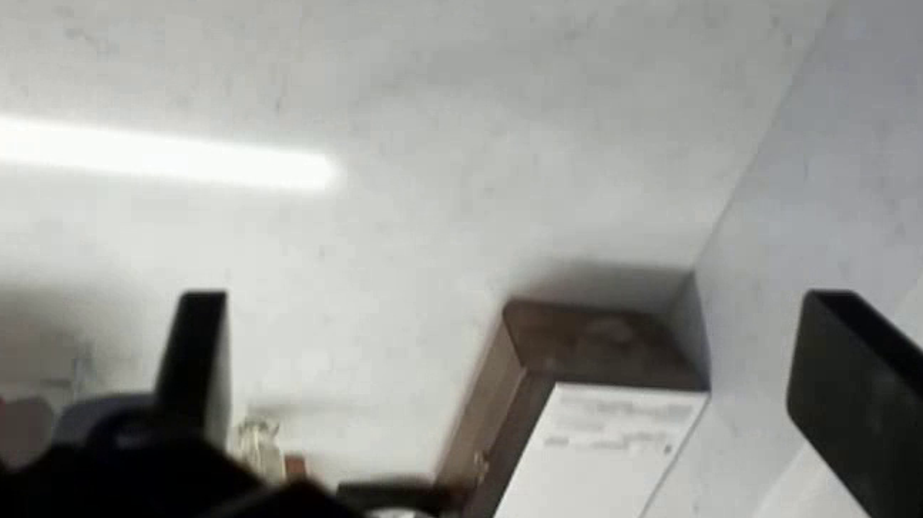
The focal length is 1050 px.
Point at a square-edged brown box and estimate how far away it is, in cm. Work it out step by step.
Position in the image: (590, 393)
Opposite edges: (466, 405), (660, 480)
Apparent size = sqrt((660 - 466)**2 + (480 - 405)**2) = 208 px
True size ~ 14.3 cm
Distance = focal length * true size / apparent size = 1050 * 14.3 / 208 = 72.2 cm
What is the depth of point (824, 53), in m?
0.618
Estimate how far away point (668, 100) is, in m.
0.632
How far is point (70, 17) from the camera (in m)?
0.549
